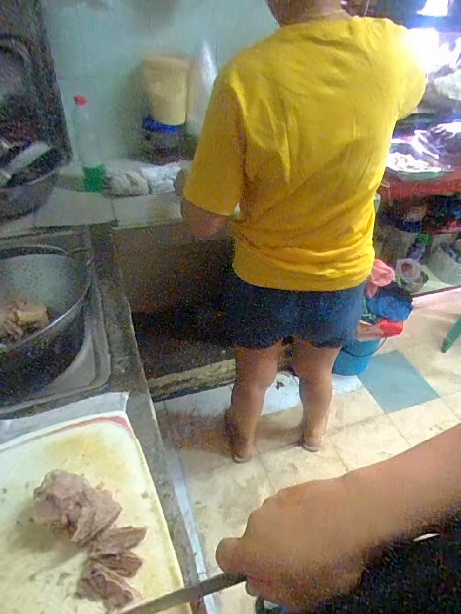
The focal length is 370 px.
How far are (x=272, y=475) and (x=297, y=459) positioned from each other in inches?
4.60

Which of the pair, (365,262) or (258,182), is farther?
(365,262)

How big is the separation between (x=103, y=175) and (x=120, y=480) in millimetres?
834

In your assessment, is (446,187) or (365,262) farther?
(446,187)

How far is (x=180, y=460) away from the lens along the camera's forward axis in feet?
4.53

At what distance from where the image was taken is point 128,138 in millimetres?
1133

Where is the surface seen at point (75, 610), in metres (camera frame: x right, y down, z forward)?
(-0.151, 0.296, 0.356)

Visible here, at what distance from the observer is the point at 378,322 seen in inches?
58.11

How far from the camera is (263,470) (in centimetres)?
142.5

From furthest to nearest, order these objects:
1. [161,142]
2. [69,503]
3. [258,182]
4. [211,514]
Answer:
[211,514], [161,142], [258,182], [69,503]

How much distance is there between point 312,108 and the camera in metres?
0.61

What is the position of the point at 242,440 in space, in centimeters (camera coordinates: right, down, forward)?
(4.9, 53.5, 146.7)

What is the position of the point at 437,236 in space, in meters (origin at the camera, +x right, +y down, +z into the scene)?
(1.230, -0.422, 2.174)

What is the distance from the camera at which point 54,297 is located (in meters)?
0.81

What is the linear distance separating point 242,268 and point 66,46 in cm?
73.6

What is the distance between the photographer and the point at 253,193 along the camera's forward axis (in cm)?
71.8

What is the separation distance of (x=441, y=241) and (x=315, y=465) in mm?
1588

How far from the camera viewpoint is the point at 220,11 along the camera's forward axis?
3.073 feet

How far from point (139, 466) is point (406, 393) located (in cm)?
152.7

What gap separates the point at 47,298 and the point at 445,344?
181.9 cm

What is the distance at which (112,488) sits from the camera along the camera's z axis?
44.0cm

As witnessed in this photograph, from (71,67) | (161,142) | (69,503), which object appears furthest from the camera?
(161,142)

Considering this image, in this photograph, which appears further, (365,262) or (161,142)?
(161,142)
